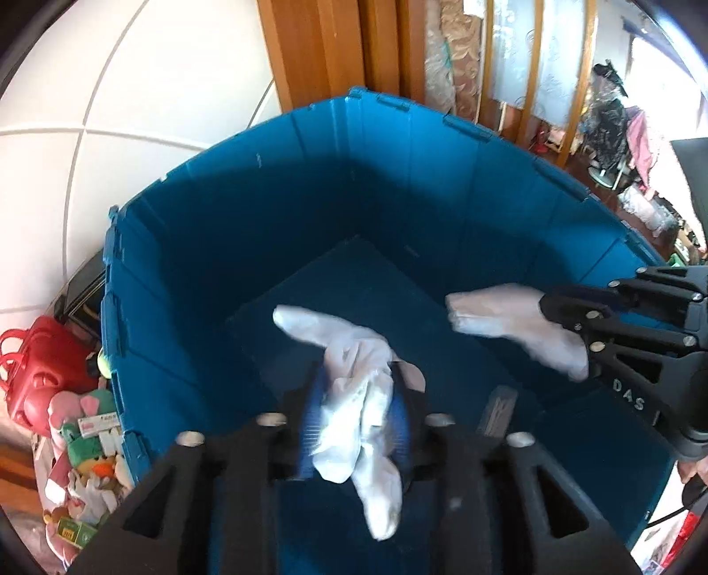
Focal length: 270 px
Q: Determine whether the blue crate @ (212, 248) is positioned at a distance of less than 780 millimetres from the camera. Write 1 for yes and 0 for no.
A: 1
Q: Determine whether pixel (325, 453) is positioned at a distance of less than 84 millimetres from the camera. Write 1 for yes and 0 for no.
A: 0
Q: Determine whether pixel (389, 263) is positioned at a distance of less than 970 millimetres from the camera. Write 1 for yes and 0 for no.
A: 1
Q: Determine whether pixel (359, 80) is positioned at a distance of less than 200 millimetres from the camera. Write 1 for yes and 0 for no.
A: 0
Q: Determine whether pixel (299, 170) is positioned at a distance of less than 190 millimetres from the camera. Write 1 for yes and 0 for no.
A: 0
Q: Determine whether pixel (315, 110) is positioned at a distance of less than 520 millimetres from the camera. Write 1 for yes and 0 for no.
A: 1
